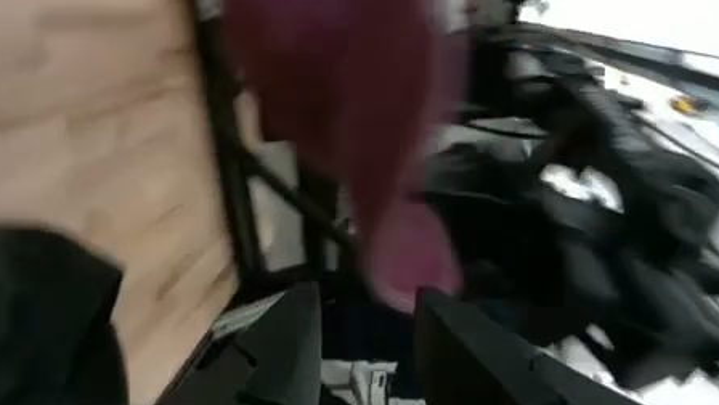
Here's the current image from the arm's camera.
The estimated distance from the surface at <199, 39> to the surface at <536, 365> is 73.5 centimeters.
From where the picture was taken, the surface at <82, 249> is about 39.6 centimeters away.
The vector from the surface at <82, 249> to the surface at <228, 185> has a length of 39.8 centimeters.
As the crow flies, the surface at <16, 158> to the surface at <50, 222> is 6.1 centimeters.
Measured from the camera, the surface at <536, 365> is 7.2 centimeters away.
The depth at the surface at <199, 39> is 71.7 centimeters.
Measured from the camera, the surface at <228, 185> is 78.9 centimeters away.
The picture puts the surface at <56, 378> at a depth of 36.9 centimeters.
